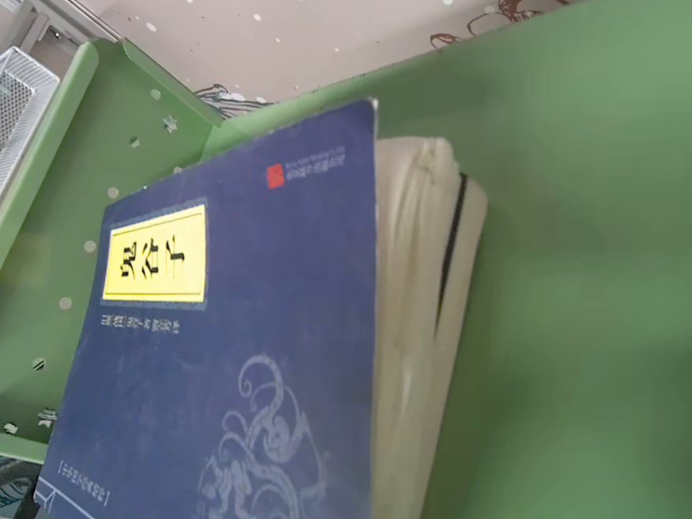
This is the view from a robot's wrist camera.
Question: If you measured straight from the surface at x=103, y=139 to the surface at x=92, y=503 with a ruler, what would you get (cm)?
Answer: Around 16.8 cm

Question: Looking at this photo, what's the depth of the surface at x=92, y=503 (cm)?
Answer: Around 19.2 cm

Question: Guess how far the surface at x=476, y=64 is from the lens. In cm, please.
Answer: Around 19.9 cm

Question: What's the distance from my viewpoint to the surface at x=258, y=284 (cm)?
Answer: Around 15.3 cm

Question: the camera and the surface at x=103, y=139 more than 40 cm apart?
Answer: No

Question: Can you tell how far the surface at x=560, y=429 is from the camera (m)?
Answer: Around 0.134 m

